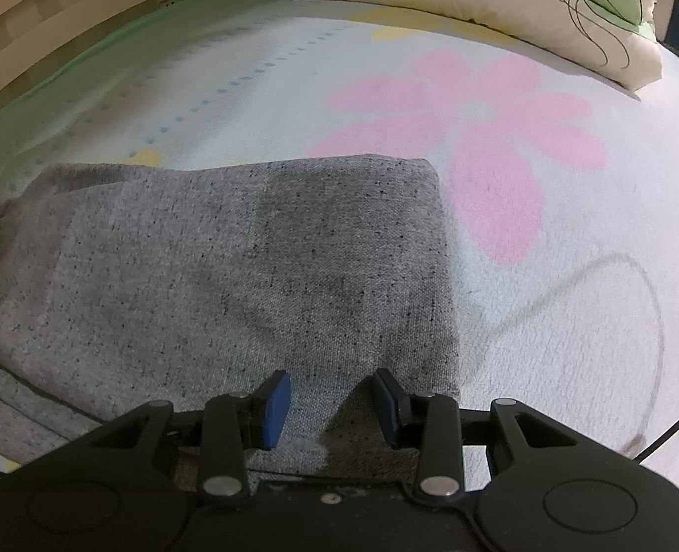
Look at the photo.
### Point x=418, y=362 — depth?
13.0 centimeters

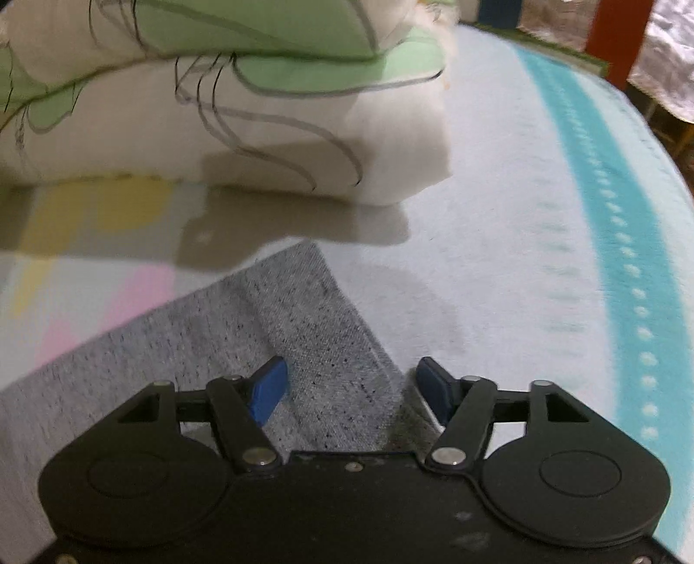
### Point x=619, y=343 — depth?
15.9 centimeters

